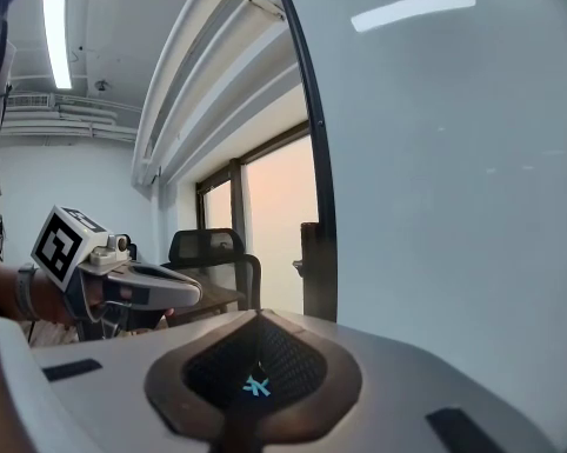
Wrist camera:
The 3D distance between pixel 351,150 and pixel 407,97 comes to 8.1 cm.
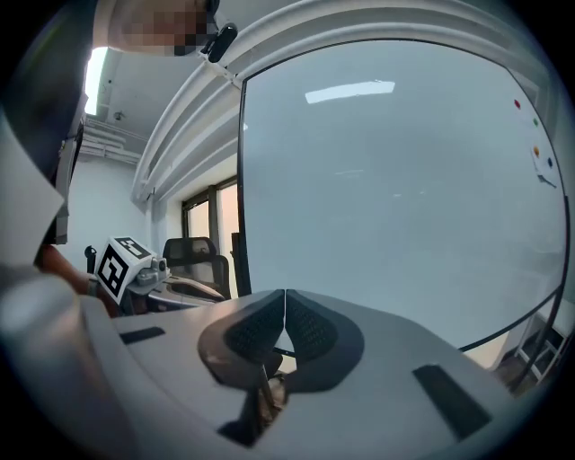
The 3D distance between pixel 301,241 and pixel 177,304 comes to 22.6 cm.
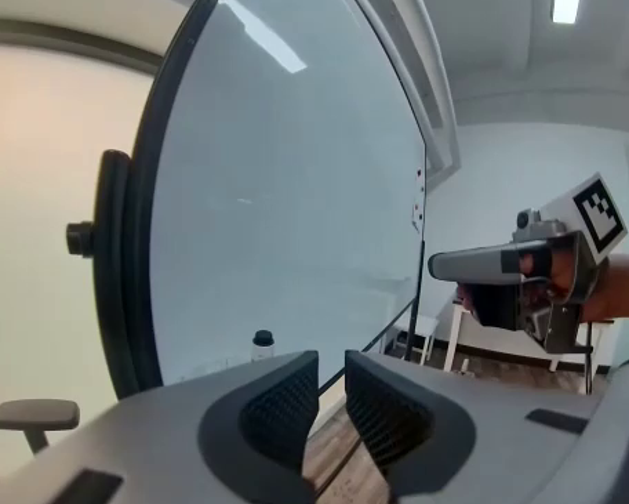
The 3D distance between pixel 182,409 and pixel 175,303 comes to 12.5 cm.
